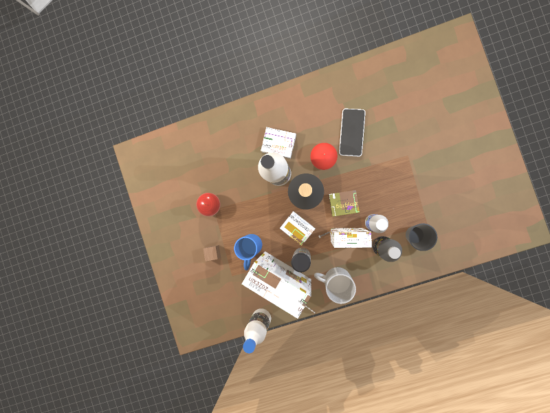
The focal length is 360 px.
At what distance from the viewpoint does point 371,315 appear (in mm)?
1669

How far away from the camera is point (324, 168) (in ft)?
3.437

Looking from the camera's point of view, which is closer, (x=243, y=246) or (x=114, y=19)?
(x=243, y=246)

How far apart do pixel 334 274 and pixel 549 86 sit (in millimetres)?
1686

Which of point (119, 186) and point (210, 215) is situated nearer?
point (210, 215)

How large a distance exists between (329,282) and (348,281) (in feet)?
0.184

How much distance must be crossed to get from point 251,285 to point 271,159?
32.3 centimetres

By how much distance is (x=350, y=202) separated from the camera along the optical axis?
1061 millimetres

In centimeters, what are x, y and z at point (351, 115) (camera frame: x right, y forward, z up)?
(23.1, 107.8, 27.3)

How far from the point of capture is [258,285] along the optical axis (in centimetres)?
89.8

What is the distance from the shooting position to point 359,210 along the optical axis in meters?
1.059

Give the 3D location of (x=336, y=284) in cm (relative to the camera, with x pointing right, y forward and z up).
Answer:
(18.7, 108.7, -23.7)

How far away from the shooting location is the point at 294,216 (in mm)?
1075

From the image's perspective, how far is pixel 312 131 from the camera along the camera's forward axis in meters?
1.098

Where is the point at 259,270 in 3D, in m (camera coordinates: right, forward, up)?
(-0.039, 0.898, -0.161)

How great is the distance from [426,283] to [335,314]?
50.2cm

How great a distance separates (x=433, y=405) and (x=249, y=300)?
22.29 inches

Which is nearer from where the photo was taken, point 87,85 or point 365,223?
point 365,223

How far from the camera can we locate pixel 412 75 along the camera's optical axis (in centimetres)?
106.9

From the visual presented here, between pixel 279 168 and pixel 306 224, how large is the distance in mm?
252

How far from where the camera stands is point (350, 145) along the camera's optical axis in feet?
3.539
